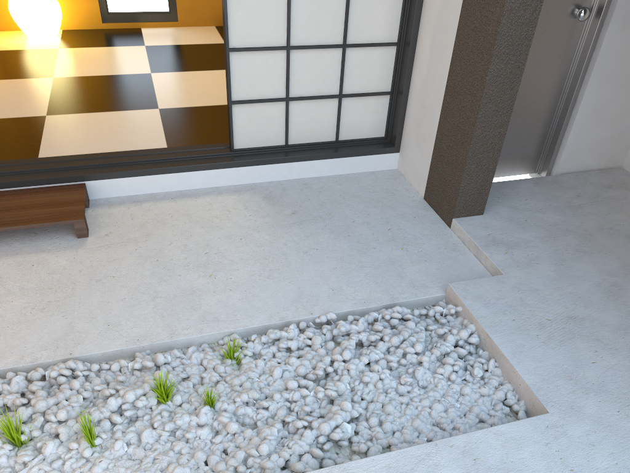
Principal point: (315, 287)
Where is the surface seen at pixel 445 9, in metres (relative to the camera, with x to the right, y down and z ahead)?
(0.60, -1.29, 2.51)

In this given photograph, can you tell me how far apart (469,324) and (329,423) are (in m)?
0.76

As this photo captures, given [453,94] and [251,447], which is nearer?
[251,447]

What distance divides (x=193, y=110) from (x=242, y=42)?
2.98 feet

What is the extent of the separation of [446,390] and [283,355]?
614 mm

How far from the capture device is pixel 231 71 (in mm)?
2730

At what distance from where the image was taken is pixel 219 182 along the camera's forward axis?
2972mm

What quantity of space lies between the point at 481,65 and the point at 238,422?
1.77m

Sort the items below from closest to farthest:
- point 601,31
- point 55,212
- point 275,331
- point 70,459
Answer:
point 70,459 < point 275,331 < point 55,212 < point 601,31

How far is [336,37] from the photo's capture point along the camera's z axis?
2780 mm

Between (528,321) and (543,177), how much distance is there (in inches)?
52.9

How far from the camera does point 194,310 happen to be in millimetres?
2189

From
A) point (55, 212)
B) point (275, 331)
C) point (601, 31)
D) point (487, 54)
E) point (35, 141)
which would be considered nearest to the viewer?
point (275, 331)

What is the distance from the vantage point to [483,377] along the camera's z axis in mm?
2036

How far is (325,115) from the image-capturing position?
119 inches

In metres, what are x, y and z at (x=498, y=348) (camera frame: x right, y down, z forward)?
(0.68, 0.23, 2.03)

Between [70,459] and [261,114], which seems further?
[261,114]

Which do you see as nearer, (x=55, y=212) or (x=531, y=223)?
(x=55, y=212)

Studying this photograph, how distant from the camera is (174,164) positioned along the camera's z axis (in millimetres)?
2866

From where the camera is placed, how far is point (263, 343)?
2106 mm

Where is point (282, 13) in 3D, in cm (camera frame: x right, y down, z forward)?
(-16, -133, 264)

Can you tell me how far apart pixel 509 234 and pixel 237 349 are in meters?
1.46

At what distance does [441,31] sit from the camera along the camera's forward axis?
2.57 meters
